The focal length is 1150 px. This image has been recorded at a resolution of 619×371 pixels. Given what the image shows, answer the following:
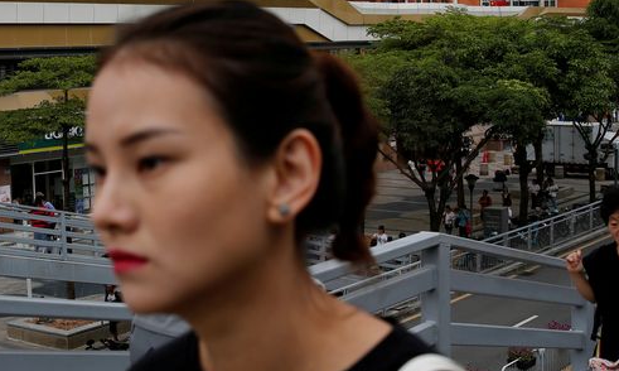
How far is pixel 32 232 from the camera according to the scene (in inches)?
749

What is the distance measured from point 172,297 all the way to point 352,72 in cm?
46

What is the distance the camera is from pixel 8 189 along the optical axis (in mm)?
33572

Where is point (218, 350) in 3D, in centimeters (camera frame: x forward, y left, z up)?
(155, 12, -22)

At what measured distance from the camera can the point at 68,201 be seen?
3249cm

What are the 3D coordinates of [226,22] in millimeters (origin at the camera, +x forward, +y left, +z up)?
(1495, 108, 212)

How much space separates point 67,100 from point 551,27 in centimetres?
1466

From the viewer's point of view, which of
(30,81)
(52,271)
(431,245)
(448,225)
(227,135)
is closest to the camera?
(227,135)

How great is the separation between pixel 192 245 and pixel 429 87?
26.8m

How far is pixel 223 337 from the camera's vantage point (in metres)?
1.54

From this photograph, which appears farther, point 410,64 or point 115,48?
point 410,64

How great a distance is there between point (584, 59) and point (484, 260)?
768 cm

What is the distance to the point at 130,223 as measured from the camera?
144cm

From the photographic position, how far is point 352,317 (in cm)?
161

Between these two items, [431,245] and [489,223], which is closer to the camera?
[431,245]

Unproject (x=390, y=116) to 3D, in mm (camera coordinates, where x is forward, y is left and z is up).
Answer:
(27858, -1936, 1654)

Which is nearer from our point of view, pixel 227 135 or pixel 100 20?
pixel 227 135

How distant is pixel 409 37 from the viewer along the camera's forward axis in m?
31.7

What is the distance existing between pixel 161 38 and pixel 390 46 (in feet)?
101

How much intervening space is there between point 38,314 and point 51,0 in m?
33.2

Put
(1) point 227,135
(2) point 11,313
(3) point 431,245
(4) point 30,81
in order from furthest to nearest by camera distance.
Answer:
(4) point 30,81, (3) point 431,245, (2) point 11,313, (1) point 227,135

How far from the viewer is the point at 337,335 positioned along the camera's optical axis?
1.56 meters

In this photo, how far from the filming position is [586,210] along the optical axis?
33.0 meters
